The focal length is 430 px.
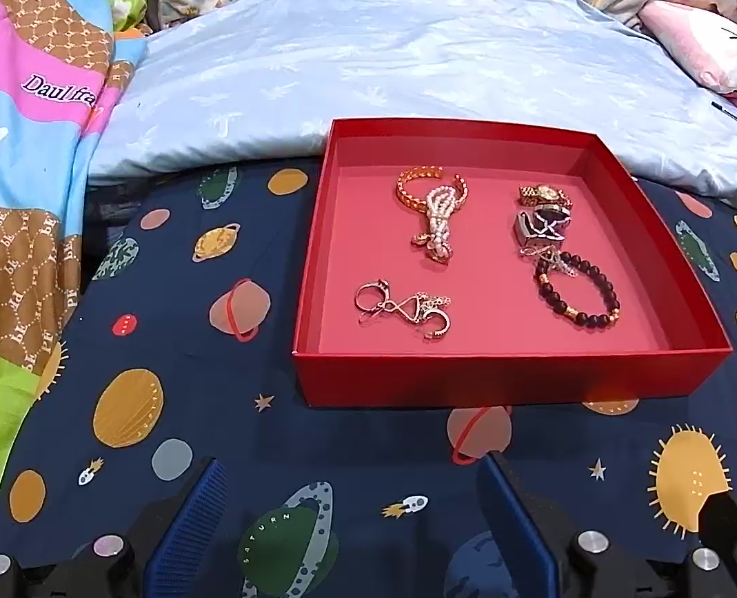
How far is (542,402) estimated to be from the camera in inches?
8.37

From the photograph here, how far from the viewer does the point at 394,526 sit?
17.7 centimetres

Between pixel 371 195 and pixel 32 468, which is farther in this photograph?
pixel 371 195

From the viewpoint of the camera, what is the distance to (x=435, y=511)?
0.593 ft

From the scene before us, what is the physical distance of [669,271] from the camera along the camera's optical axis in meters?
0.24

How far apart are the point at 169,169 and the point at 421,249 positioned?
0.26 metres

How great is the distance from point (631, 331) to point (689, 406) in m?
0.07

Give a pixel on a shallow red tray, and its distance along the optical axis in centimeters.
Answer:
(499, 372), 18.7 centimeters

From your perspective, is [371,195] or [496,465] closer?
[496,465]

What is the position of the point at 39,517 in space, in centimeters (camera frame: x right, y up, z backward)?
(-19.5, -12.4, -16.9)

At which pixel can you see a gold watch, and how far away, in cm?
[544,194], 32.0 cm

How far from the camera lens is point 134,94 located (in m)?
0.47

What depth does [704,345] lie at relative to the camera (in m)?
0.20

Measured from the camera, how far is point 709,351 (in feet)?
0.57

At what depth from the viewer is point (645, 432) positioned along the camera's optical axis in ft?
0.65

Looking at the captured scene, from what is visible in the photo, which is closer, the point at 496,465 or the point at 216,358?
the point at 496,465

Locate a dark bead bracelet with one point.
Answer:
[579, 290]

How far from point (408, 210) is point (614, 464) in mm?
231

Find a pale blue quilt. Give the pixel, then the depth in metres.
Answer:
(404, 56), 0.490 metres

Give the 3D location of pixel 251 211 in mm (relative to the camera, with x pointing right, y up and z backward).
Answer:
(-95, 74, -338)

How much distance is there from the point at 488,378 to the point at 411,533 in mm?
82
